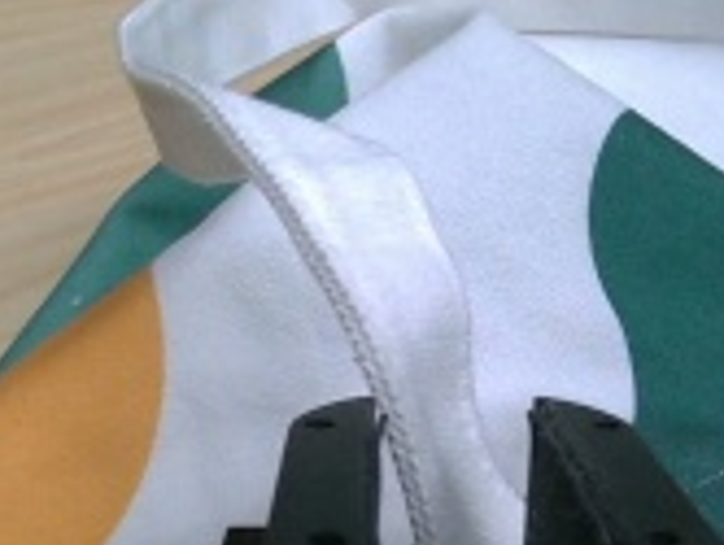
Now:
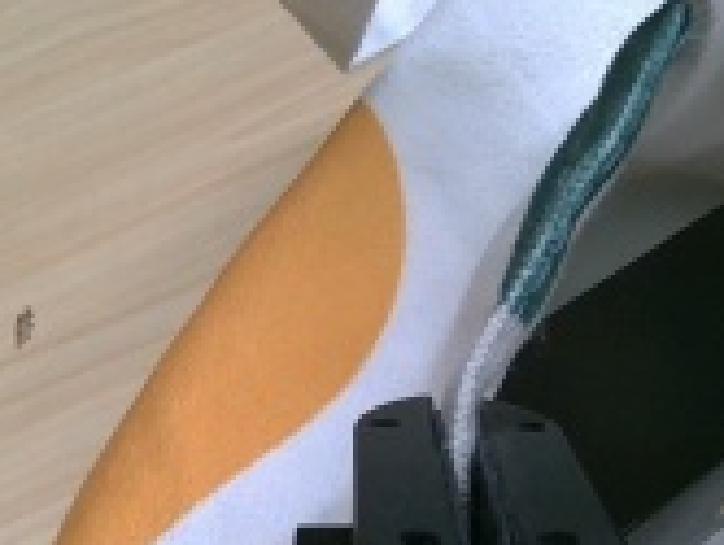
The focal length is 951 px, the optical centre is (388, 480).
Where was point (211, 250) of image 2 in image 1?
out of view
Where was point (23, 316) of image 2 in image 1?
out of view
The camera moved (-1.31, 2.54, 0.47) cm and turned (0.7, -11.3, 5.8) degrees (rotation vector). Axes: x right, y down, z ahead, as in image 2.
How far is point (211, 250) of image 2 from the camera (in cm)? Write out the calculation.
In image 1: out of view, so can't triangulate
Depth by eye ~ 30.1 cm
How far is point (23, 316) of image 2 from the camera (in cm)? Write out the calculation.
In image 1: out of view, so can't triangulate
Depth by eye ~ 29.1 cm
